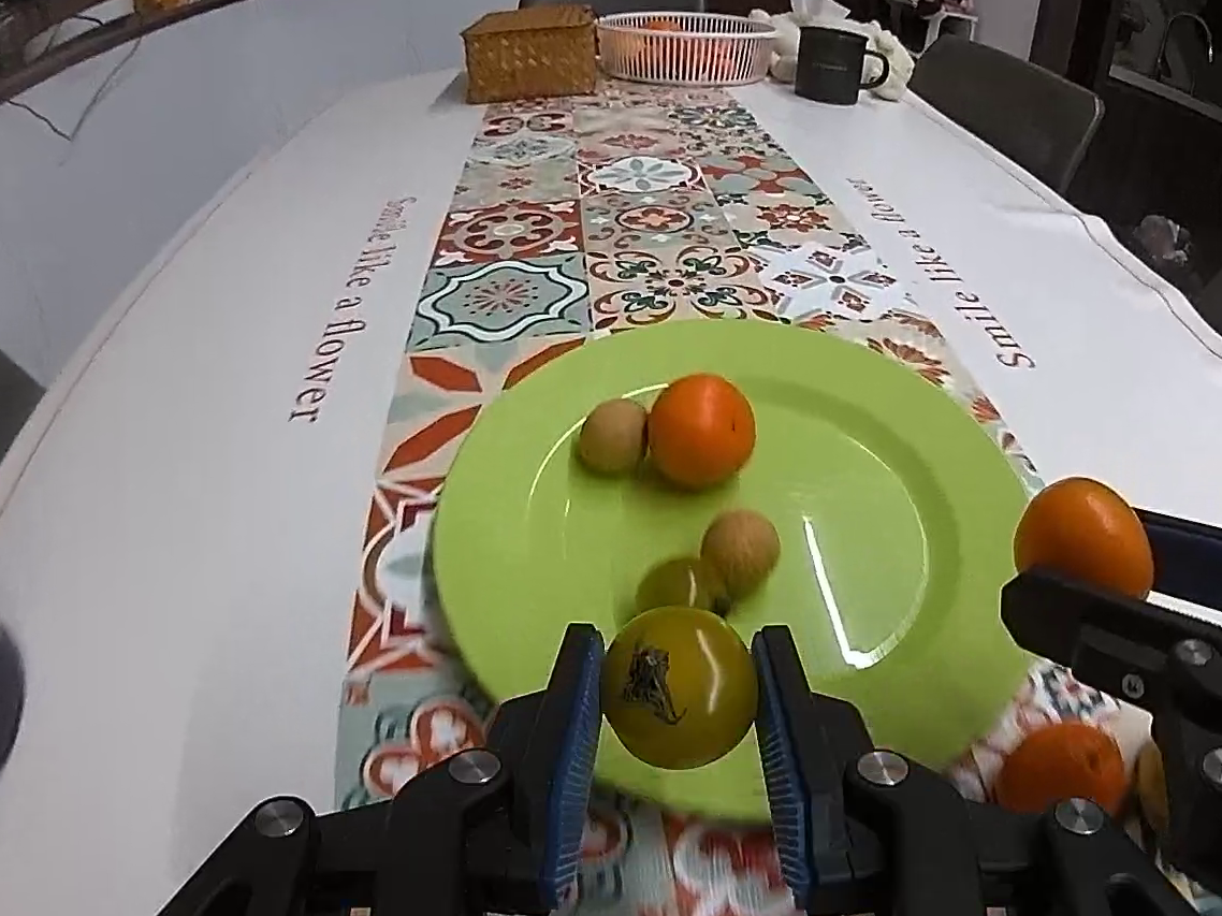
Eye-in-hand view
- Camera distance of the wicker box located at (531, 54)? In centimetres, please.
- Estimated at 65.0 centimetres.
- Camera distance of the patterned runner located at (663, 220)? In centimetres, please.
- Its depth is about 43.2 centimetres.
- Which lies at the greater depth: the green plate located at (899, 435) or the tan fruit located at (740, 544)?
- The green plate is further away.
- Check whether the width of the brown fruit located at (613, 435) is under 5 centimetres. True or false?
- True
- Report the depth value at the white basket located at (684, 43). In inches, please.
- Looks like 27.1 inches.
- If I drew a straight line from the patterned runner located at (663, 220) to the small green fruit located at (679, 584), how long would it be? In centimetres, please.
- It comes to 31.8 centimetres.
